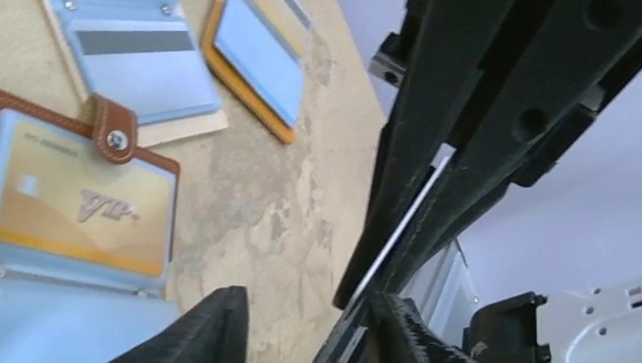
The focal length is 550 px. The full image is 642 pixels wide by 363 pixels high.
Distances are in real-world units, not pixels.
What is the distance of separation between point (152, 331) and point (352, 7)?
46.6 cm

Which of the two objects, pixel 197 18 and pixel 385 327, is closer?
pixel 385 327

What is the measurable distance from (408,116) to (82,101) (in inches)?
7.57

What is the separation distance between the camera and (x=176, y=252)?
311 millimetres

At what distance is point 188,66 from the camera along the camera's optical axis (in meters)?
0.35

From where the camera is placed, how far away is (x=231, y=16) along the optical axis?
15.94 inches

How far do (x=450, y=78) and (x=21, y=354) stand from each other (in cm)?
19.0

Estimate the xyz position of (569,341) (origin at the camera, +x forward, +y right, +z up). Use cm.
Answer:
(35.8, 16.6, -10.7)

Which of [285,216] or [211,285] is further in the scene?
[285,216]

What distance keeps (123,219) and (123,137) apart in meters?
0.04

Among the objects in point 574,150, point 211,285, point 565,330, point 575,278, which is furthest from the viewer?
point 575,278

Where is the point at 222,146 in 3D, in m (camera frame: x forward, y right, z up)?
(0.372, -0.065, 0.023)

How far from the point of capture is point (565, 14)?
0.438 feet

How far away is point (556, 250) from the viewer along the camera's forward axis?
66.5cm

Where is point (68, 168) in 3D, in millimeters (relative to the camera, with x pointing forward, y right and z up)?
(255, -115, 6)

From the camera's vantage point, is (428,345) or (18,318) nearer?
(428,345)

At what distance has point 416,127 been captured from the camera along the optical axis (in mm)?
159

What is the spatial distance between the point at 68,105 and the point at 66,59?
24 mm

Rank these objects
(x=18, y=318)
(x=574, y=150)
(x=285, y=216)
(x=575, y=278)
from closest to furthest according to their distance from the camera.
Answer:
(x=18, y=318) < (x=285, y=216) < (x=574, y=150) < (x=575, y=278)

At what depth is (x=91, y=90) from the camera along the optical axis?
284mm

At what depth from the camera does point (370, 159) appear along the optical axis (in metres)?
0.57

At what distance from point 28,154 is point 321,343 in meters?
0.25

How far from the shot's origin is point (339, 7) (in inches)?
23.83
